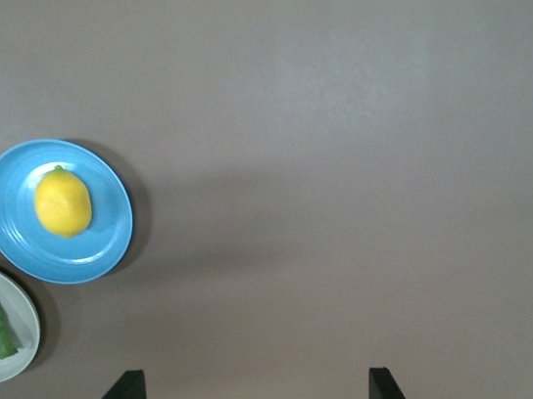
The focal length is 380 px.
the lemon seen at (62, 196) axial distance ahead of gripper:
311 mm.
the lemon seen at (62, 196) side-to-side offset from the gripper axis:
Left 257 mm.
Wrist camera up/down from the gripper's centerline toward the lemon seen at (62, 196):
Up.
